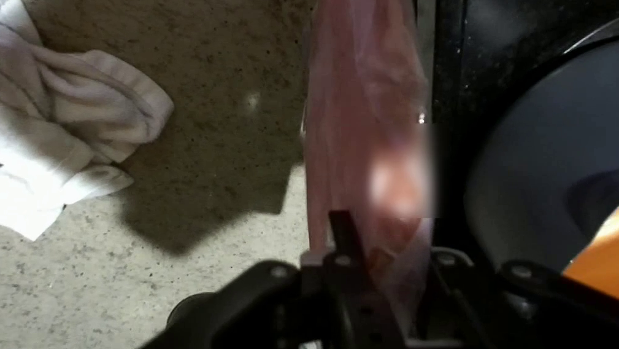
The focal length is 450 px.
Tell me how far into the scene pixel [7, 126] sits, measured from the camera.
29.8 centimeters.
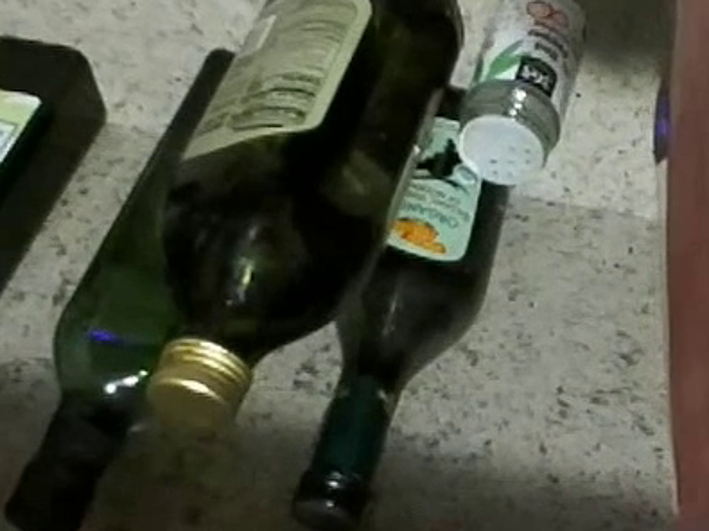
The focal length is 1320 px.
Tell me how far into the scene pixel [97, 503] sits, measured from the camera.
64.4 centimeters.
